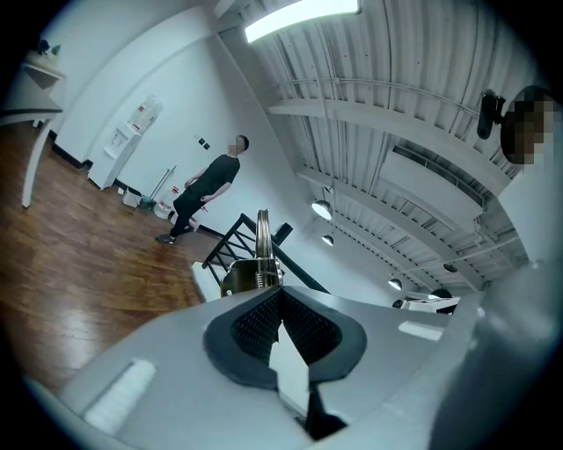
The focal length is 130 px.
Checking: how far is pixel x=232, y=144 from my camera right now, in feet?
5.0
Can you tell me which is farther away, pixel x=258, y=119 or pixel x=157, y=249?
pixel x=258, y=119
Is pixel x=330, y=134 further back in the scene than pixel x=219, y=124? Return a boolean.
True
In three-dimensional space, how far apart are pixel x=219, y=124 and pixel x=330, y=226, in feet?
20.2
